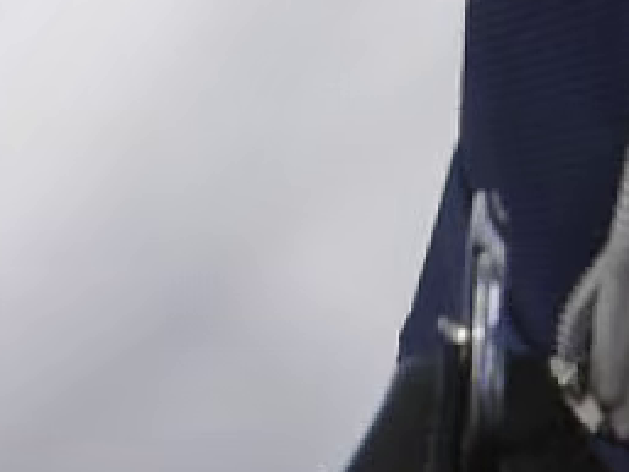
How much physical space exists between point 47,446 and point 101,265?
0.181 feet

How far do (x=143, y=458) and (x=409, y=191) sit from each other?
98mm

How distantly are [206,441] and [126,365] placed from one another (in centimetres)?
3.4

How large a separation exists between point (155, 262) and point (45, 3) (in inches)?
5.27

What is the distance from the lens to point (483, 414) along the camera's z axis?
0.103m

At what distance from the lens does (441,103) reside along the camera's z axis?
1.147 feet

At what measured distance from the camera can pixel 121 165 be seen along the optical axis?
1.196 ft

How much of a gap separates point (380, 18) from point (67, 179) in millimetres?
107

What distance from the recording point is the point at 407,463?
9.5 centimetres

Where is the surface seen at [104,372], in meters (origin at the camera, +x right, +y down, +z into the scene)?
(-0.052, 0.034, 0.317)

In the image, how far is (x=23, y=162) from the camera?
375 mm

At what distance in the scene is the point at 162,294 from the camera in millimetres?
328

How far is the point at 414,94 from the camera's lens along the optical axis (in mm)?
354

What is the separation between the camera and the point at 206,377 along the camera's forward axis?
0.308 metres

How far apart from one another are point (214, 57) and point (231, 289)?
0.313 feet

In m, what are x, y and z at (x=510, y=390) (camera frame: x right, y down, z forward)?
(0.017, 0.014, 0.106)

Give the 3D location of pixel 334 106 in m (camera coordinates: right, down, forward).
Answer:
(0.006, -0.039, 0.359)

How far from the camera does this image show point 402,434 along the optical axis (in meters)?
0.099
